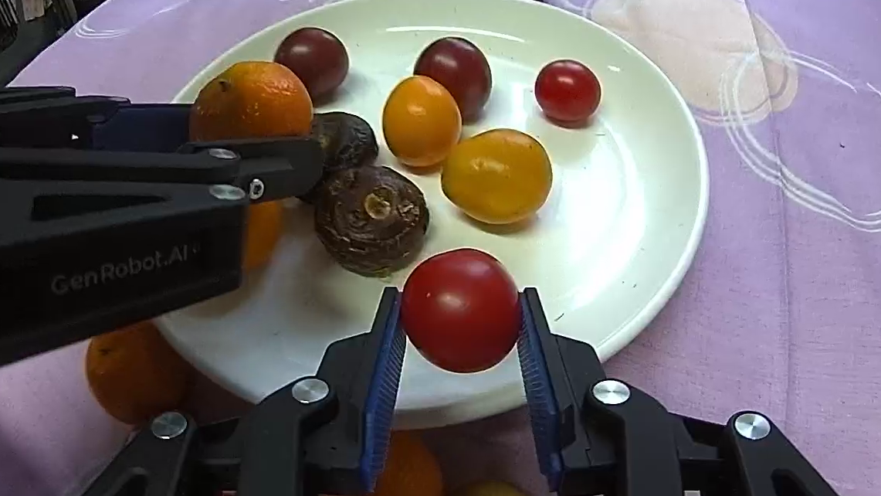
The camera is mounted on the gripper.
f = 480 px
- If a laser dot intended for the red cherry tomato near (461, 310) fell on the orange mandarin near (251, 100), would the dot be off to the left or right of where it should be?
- Left.
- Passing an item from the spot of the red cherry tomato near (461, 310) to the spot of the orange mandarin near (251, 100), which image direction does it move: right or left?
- Left.
